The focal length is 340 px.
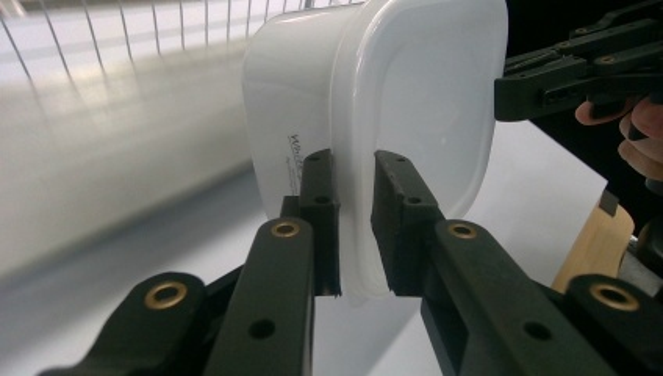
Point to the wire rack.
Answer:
(118,30)

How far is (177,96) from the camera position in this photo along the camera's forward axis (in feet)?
0.964

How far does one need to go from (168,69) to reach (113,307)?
0.700 ft

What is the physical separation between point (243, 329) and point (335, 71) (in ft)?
0.290

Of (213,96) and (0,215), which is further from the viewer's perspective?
(213,96)

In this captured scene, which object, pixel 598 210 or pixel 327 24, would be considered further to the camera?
pixel 598 210

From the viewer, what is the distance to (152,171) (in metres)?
0.243

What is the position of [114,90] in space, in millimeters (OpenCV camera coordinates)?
(-179, -81, 278)

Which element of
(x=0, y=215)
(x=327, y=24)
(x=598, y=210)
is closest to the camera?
(x=327, y=24)

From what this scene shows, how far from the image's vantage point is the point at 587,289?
0.061m

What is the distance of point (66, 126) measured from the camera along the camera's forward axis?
0.803 feet

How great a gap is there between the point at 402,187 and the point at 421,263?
20 millimetres

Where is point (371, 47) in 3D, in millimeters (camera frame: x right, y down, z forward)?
(13, -46, 111)

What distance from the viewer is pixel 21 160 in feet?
0.721

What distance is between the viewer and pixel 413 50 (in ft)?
0.461

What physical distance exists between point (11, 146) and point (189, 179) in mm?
114

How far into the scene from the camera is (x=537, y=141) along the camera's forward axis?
448 millimetres

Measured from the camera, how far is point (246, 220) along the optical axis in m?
0.257
